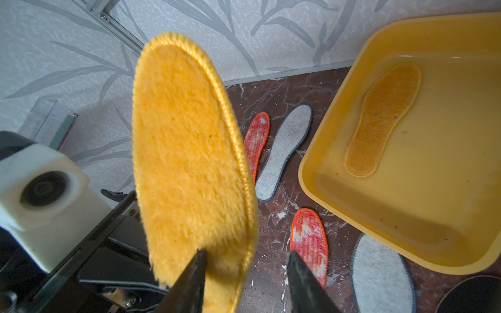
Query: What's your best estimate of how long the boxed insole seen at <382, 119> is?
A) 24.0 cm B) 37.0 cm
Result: A) 24.0 cm
